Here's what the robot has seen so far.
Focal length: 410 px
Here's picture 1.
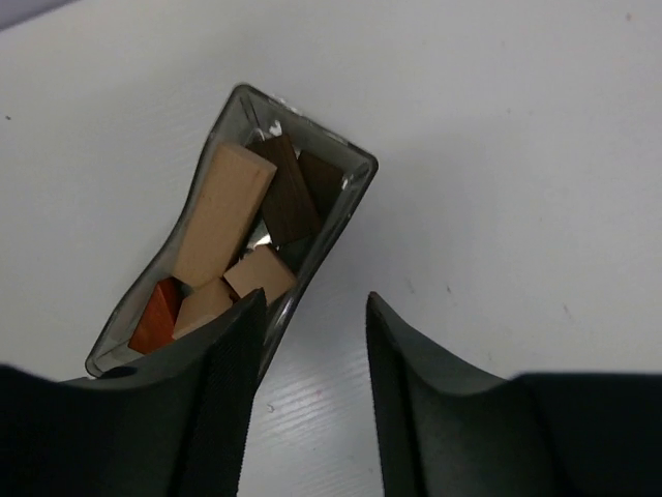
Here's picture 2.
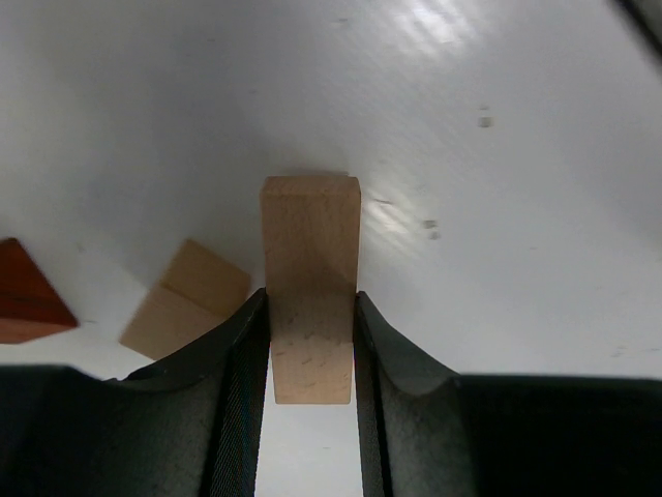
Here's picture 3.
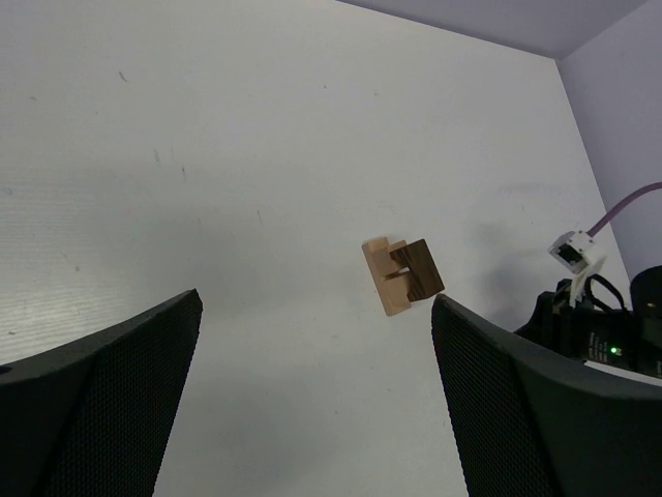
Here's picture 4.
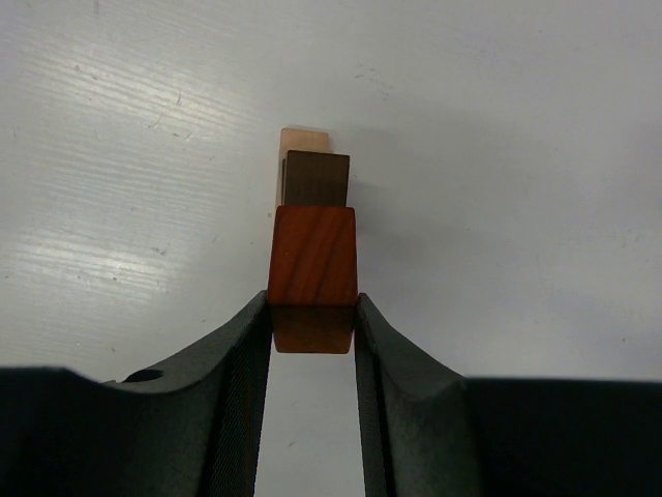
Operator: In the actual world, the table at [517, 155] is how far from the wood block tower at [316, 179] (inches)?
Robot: ~7.2 inches
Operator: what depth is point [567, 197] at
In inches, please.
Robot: ~12.2 inches
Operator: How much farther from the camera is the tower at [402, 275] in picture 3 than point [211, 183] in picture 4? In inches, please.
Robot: 7.0 inches
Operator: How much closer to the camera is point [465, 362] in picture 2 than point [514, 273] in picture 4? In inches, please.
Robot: 5.3 inches
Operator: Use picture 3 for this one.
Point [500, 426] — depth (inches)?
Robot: ~3.5 inches
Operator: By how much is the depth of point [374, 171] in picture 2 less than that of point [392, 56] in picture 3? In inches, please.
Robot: 18.4 inches
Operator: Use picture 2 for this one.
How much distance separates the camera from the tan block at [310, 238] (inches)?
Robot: ~5.0 inches
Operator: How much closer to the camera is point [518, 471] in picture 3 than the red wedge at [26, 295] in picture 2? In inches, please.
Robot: 2.4 inches
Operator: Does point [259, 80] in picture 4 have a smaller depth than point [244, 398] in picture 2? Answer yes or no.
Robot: no
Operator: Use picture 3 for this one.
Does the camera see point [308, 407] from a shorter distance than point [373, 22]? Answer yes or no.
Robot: yes
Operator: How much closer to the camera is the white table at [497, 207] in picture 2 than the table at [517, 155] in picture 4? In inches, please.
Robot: 6.0 inches
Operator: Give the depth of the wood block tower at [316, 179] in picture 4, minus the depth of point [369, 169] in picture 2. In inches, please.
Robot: 2.2 inches
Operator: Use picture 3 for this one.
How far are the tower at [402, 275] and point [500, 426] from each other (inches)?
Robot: ~14.2 inches
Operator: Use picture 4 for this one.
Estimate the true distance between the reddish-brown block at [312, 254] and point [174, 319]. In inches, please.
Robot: ~7.1 inches
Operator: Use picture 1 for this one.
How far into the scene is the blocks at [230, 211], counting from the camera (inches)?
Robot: ~8.8 inches
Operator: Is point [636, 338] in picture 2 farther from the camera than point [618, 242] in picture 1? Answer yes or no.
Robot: no
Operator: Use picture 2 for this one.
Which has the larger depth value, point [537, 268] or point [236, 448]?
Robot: point [537, 268]
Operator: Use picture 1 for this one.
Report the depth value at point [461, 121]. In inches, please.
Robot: ~10.6 inches
